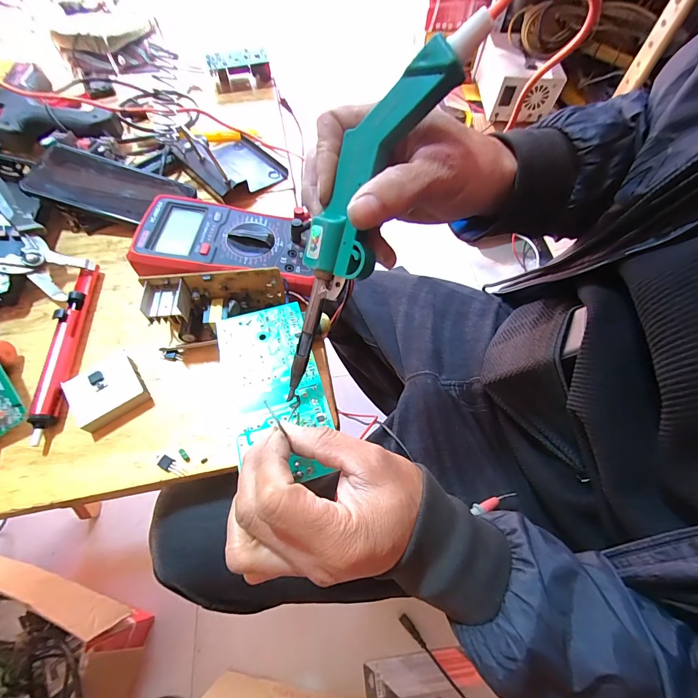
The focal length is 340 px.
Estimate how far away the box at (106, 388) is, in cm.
29.5
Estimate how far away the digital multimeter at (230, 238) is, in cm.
34.1
